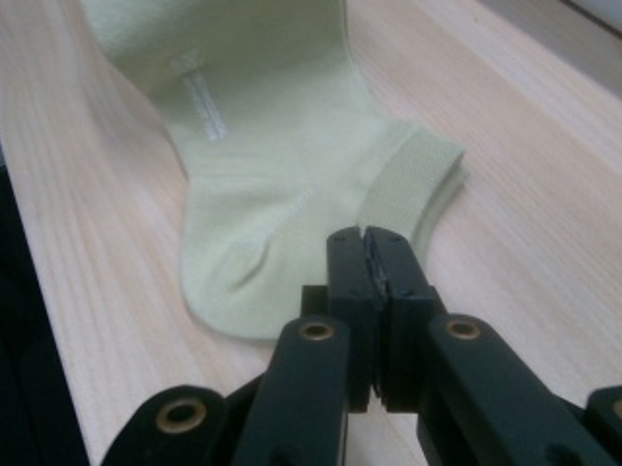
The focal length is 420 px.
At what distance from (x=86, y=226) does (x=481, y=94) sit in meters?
0.159

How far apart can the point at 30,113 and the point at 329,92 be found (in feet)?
0.402

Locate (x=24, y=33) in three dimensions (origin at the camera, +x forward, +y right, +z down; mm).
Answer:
(200, -134, -93)

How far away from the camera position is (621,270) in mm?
131

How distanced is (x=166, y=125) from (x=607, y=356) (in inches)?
6.62

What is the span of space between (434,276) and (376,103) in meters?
0.077

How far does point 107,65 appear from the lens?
0.188m

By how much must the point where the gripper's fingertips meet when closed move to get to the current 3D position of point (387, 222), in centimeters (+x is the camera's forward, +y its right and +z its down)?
(1.6, 1.1, -1.0)

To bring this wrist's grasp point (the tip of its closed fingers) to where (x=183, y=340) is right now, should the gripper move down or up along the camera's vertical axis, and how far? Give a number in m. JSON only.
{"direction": "down", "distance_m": 0.025}

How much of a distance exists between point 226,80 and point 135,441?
0.141m

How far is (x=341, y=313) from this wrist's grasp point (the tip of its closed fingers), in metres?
0.040

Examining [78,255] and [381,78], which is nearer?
[78,255]

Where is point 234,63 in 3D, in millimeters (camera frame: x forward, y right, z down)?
(162, -29, -65)

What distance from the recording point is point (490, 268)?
0.438 ft

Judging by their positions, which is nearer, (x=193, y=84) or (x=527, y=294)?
(x=527, y=294)

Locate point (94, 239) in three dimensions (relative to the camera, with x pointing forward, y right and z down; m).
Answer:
(0.145, -0.073, 0.002)

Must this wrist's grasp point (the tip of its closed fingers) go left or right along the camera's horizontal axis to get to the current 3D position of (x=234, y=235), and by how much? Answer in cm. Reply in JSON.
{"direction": "left", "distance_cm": 3.8}

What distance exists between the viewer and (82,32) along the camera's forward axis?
0.200m

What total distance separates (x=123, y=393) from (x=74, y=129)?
0.108m

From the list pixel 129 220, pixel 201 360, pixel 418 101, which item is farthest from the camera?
pixel 418 101

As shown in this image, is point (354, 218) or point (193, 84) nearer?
point (354, 218)

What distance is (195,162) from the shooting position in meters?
0.158

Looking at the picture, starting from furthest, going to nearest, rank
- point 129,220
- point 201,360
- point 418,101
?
point 418,101, point 129,220, point 201,360

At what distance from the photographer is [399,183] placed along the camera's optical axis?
5.46 inches

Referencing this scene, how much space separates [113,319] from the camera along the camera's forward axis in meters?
0.131

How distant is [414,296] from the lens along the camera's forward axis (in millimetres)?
72

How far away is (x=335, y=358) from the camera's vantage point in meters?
0.062
